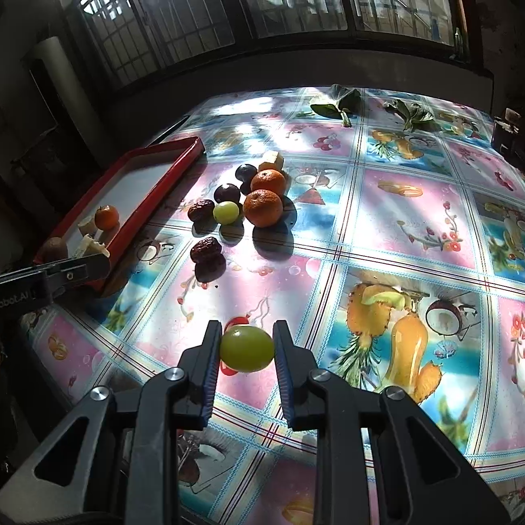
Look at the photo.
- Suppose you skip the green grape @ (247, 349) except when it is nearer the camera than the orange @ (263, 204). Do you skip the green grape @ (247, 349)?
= no
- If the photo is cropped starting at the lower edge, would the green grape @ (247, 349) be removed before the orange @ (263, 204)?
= yes
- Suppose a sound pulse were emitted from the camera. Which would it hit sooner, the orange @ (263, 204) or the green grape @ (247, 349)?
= the green grape
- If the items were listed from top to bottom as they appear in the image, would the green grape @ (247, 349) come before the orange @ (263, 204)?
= no
